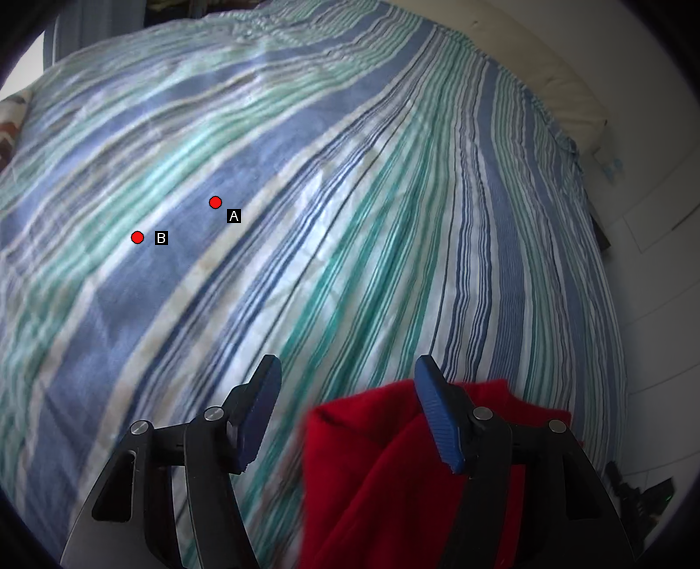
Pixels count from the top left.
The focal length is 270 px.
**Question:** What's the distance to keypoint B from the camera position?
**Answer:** 6.3 inches

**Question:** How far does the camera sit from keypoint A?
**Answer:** 7.8 inches

